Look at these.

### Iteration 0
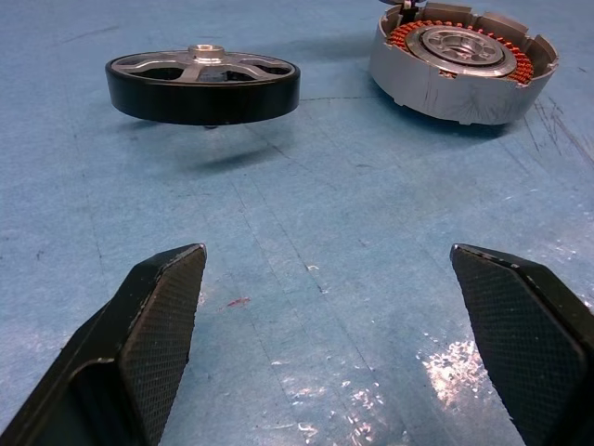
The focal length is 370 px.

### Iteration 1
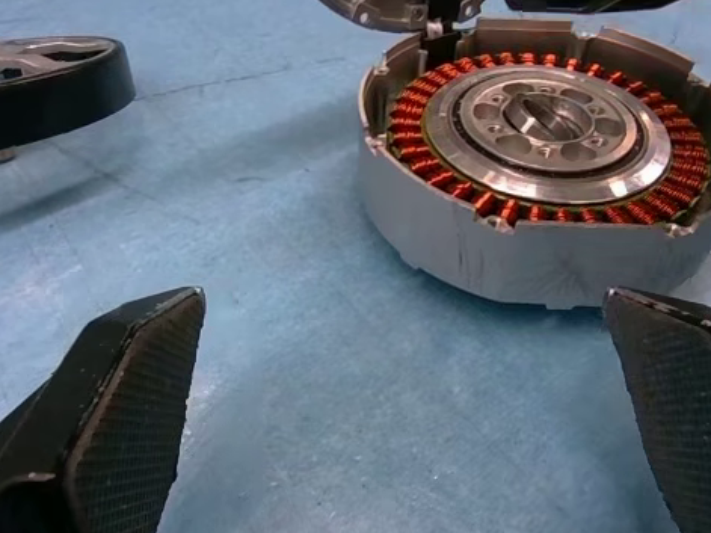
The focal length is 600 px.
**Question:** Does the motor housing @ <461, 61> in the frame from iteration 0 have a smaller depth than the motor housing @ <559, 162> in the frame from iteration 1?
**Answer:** No.

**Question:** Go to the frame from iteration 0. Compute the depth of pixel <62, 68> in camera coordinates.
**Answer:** ~20.8 cm.

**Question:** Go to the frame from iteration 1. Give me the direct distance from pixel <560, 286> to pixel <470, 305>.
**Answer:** ~2.4 cm.

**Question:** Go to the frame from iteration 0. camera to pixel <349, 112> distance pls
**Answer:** ~20.1 cm.

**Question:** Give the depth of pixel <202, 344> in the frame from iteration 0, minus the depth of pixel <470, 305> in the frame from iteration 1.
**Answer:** -3.0 cm.

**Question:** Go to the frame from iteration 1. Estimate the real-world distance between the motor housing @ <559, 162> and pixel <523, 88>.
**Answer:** ~3.4 cm.

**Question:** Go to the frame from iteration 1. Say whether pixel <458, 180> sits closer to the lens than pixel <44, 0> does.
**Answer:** Yes.

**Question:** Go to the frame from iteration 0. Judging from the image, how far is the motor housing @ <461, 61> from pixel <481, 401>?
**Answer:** ~16.0 cm.

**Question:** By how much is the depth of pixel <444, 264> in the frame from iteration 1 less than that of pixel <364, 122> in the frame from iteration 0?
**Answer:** 6.6 cm.

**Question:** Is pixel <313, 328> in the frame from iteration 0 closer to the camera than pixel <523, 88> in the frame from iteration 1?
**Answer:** Yes.

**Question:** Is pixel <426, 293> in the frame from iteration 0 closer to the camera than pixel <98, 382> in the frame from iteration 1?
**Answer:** No.

